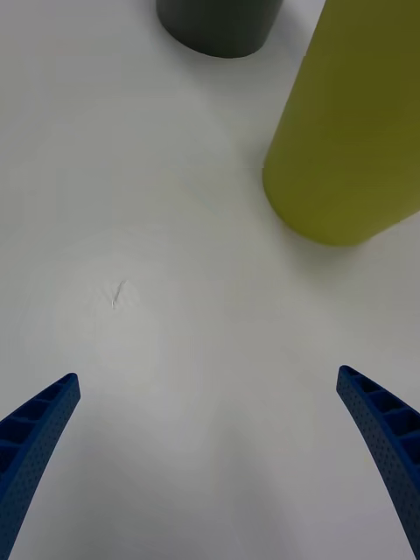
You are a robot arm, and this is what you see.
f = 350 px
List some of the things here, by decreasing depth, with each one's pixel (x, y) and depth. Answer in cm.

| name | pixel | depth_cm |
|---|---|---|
| dark gray cup | [219, 28] | 40.4 |
| yellow-green cup | [342, 165] | 26.8 |

